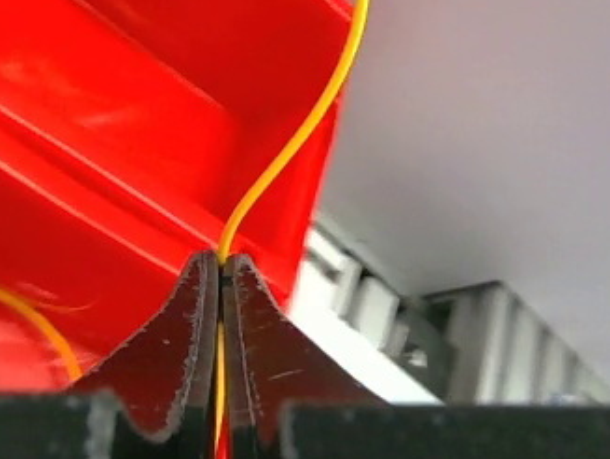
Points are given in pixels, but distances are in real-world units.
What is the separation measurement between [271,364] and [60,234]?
10.4 cm

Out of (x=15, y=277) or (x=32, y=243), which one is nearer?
(x=32, y=243)

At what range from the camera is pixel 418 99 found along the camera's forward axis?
0.331 meters

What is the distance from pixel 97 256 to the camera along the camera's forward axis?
0.602 feet

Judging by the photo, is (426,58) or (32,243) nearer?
(32,243)

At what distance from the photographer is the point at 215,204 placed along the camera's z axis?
11.61 inches

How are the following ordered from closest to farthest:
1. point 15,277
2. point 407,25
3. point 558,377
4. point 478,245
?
point 15,277, point 407,25, point 478,245, point 558,377

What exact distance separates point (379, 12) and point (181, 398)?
0.247m

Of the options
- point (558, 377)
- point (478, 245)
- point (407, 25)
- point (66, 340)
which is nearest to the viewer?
point (66, 340)

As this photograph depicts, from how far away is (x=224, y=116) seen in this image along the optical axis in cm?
31.4

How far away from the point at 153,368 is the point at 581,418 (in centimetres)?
6.2

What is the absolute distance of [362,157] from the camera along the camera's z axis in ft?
1.219

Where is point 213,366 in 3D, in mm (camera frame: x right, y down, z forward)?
(-12, 17, 92)

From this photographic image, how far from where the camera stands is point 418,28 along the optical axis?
30.0 centimetres

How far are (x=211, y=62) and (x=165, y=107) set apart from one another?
0.026m

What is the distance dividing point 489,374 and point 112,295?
0.255m

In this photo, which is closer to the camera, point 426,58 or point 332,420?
point 332,420

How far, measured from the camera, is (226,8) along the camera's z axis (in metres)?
0.266

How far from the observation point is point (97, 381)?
83 mm

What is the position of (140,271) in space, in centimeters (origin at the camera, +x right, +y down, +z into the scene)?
(-4.2, 1.1, 18.6)

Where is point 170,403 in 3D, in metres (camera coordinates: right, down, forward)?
(-0.014, 0.018, 0.077)

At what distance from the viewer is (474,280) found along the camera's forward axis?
42.7 cm

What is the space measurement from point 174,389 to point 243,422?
14mm
